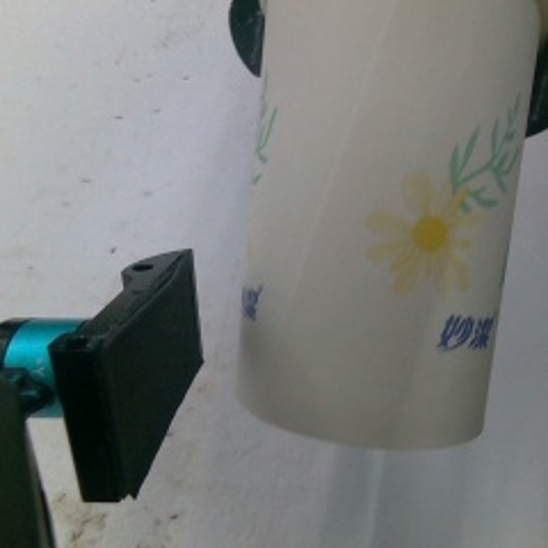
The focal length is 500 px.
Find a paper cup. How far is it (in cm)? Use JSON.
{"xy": [398, 76], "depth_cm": 7.8}
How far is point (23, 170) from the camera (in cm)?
24.1
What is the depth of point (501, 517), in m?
0.163
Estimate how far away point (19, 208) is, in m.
0.229
